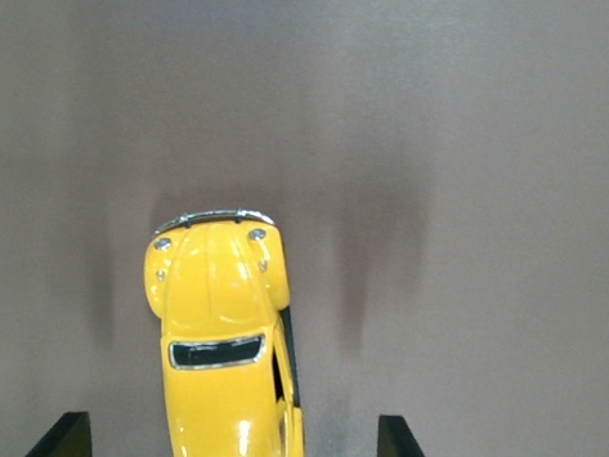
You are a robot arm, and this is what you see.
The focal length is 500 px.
The distance from the camera to the point at (x=552, y=106) is 17.8cm.
The distance between the lens and the car at (x=227, y=377) is 14.8cm.
The distance from the camera to the point at (x=102, y=32) comes out to 16.8cm.
The camera sees the point at (x=465, y=70) at a depth of 17.5cm.
The point at (x=556, y=334) has a depth from the camera of 18.8cm.
Given the point at (x=265, y=428) and the point at (x=567, y=323), the farther one from the lens is the point at (x=567, y=323).
The range from the camera to the point at (x=45, y=167) is 17.2cm.
